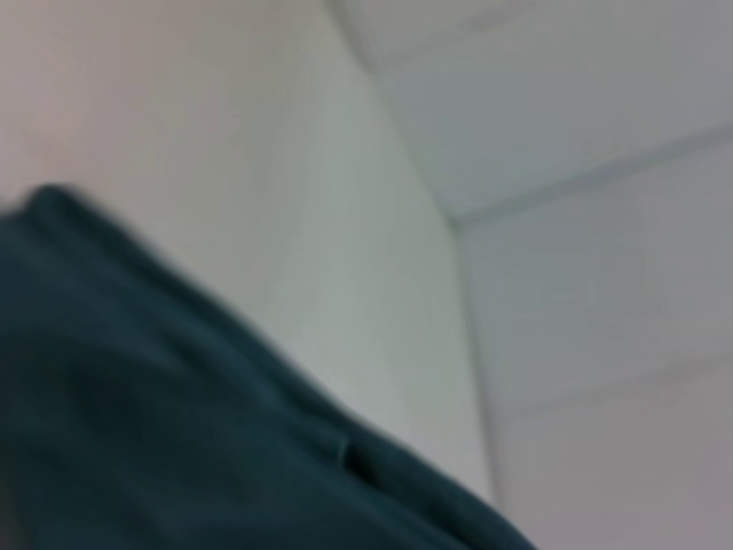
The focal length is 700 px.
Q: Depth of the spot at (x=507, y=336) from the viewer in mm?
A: 1085 millimeters.
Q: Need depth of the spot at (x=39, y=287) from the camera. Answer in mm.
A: 284 millimeters.
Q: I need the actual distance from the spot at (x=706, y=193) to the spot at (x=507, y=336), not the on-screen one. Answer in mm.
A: 364 millimeters.
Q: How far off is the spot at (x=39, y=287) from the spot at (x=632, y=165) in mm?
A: 1019 millimeters.
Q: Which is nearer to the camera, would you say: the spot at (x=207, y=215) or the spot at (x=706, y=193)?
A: The spot at (x=207, y=215).
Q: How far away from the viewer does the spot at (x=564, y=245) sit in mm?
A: 1119 millimeters.
